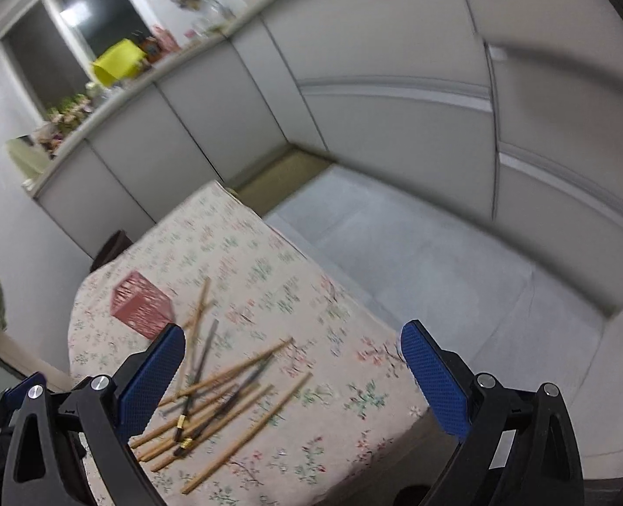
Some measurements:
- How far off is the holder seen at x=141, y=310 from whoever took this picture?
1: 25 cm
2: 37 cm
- 2
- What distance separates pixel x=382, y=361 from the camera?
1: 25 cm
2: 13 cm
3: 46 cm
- 1
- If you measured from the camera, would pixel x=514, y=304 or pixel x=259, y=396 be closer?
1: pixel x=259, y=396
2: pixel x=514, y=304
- 1
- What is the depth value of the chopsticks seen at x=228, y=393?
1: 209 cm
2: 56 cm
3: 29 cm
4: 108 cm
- 3
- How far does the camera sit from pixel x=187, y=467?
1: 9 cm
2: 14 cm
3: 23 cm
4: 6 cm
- 3
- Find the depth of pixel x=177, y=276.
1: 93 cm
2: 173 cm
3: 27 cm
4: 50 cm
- 4
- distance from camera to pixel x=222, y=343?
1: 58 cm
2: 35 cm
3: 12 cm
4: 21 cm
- 2
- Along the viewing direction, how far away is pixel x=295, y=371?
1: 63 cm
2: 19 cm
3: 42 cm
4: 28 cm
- 4
